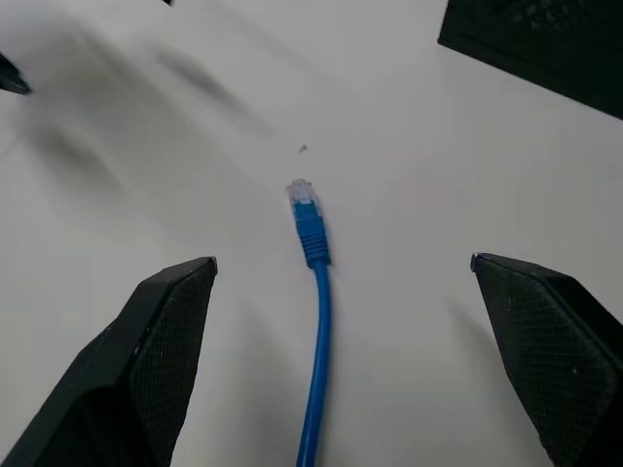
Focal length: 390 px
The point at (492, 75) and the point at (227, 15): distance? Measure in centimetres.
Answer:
18.4cm
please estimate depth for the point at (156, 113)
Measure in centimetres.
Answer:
21.6cm
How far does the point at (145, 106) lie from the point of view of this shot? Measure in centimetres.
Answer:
22.0cm
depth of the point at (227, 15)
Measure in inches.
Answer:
10.7in
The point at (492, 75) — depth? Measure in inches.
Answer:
9.0in
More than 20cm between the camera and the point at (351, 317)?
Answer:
No
